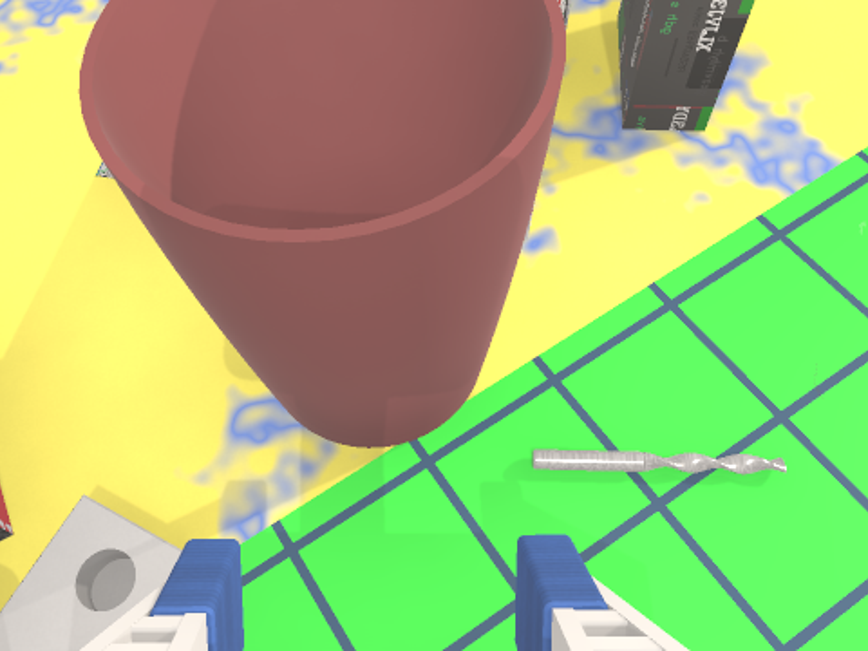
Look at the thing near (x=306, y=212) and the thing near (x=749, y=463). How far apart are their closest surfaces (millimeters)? 20
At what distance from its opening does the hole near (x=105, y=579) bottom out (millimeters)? 9
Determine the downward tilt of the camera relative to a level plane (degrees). 61
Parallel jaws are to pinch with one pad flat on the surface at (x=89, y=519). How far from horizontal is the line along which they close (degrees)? 90
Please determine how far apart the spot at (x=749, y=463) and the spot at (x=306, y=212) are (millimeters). 116
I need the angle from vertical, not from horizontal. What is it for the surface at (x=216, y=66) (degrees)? 4
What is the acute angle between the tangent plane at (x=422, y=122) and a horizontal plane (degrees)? 85
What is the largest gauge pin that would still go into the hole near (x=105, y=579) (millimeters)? 13
